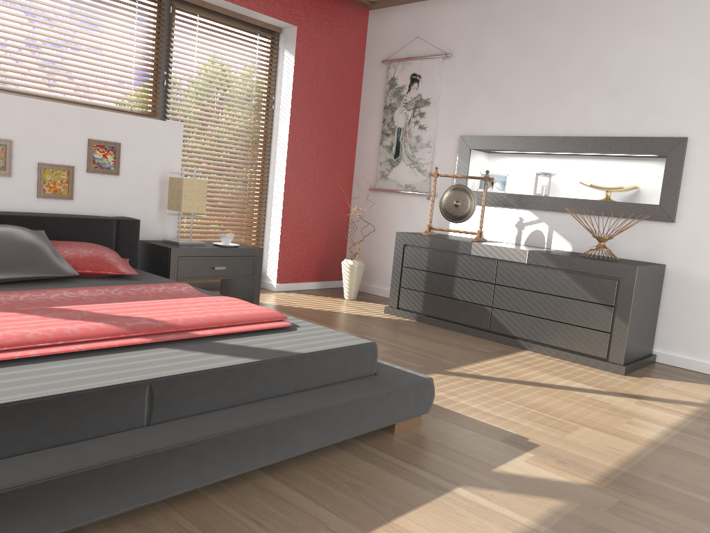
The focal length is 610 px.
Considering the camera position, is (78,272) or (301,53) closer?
(78,272)

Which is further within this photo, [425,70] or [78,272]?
[425,70]

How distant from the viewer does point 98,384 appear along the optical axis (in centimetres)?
154

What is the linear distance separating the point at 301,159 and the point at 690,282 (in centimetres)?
297

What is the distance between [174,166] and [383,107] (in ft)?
6.50

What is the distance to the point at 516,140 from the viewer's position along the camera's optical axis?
4.41 m

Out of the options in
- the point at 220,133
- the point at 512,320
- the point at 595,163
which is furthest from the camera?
the point at 220,133

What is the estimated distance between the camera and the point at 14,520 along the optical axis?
49.3 inches

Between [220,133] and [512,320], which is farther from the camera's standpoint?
[220,133]

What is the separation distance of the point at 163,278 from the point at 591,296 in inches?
93.8

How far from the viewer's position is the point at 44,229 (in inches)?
133

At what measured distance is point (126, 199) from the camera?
3894 mm

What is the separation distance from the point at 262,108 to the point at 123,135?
1421 millimetres

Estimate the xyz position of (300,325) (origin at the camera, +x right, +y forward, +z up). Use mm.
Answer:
(-216, 2442, -233)

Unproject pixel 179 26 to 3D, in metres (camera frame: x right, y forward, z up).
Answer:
(-1.22, 4.26, 1.66)

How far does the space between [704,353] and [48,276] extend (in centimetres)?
359

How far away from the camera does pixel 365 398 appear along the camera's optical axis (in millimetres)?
2042

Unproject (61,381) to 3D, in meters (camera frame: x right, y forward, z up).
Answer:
(-0.73, 1.54, -0.29)

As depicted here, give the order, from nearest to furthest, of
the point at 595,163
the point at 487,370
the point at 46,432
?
1. the point at 46,432
2. the point at 487,370
3. the point at 595,163

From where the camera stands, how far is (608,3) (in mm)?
3969

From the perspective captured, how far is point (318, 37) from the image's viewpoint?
498 cm

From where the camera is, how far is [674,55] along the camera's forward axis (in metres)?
3.71

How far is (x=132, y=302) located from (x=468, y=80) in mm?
3312
